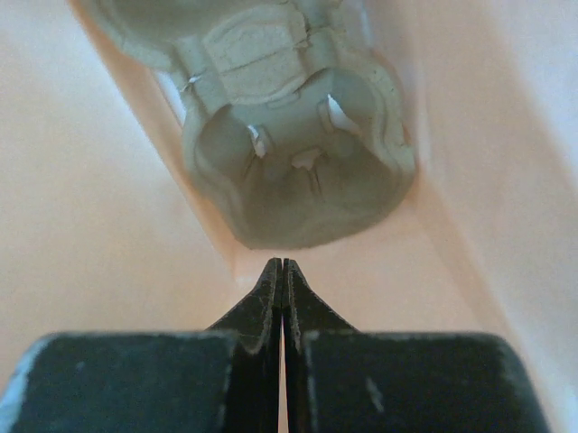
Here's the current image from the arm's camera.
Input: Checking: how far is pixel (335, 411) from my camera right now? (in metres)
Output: 0.030 m
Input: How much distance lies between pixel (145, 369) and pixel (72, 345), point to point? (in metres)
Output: 0.008 m
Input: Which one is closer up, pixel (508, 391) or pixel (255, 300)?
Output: pixel (508, 391)
